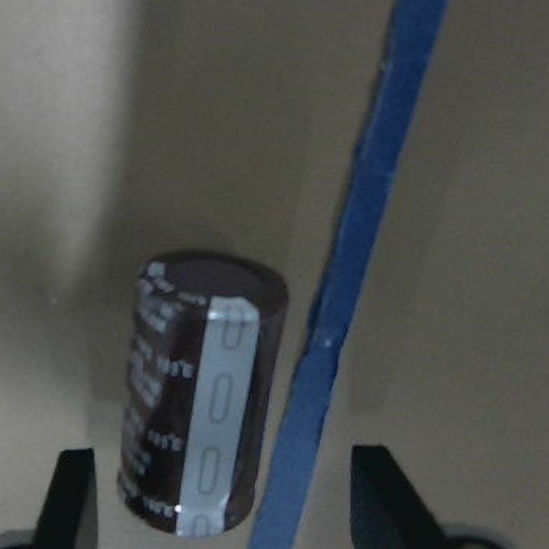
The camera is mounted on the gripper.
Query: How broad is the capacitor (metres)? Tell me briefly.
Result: roughly 0.027 m
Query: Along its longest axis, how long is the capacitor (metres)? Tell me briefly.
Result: Around 0.057 m long.
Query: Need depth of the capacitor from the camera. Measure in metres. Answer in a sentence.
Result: I'd estimate 0.132 m.
